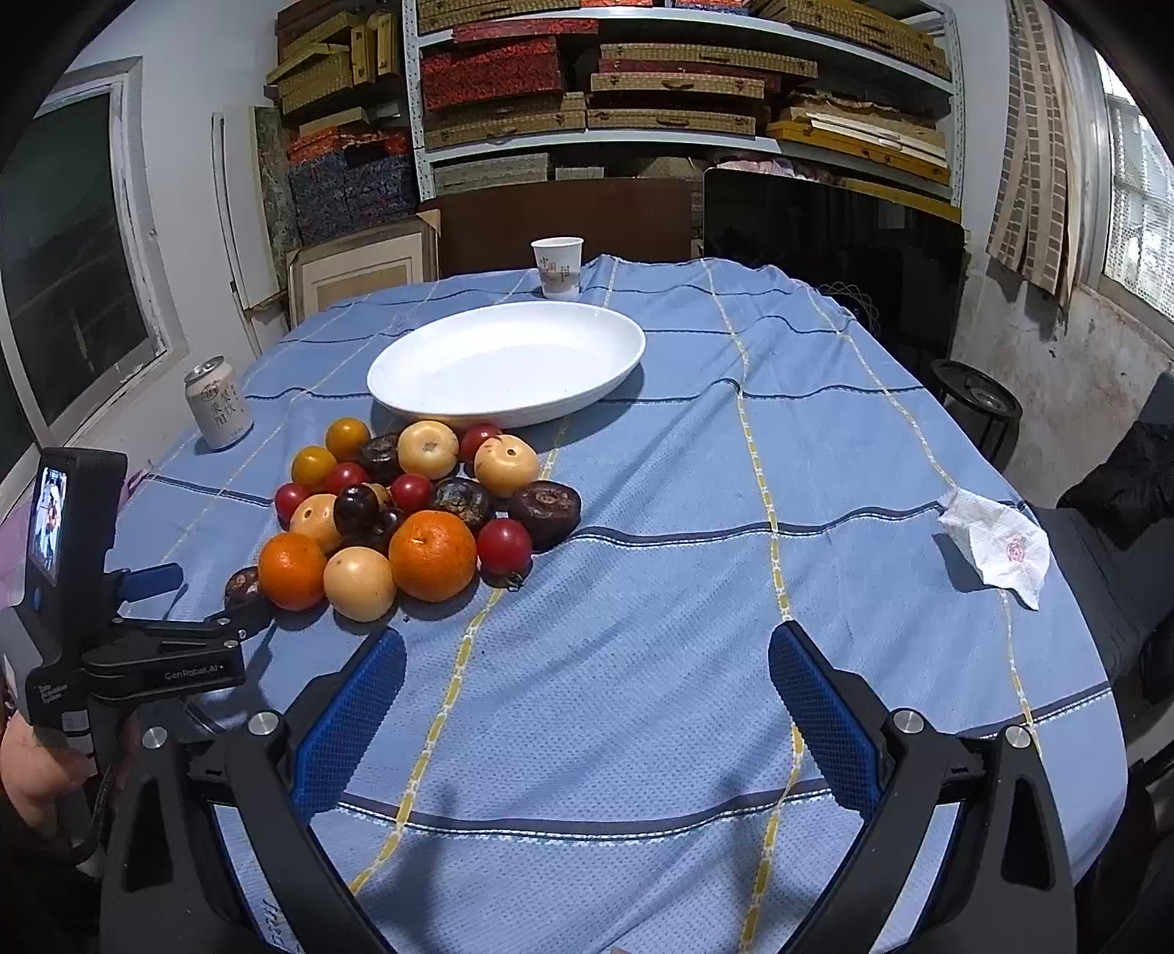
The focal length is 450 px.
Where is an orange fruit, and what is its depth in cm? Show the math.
Pixel: (434, 548)
Opposite edges: (432, 510), (432, 602)
Apparent span = 602 - 510 = 92 px
Actual span ≈ 4.7 cm
Depth = focal length × actual span / apparent span = 450 × 4.7 / 92 = 23.0 cm
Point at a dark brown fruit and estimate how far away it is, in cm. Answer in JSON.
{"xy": [548, 508], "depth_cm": 25.3}
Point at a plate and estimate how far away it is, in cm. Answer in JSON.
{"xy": [523, 362], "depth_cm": 42.5}
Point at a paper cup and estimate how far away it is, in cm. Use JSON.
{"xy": [560, 256], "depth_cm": 55.5}
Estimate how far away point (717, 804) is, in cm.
13.6
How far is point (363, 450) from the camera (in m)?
0.305
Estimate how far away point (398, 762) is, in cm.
15.8
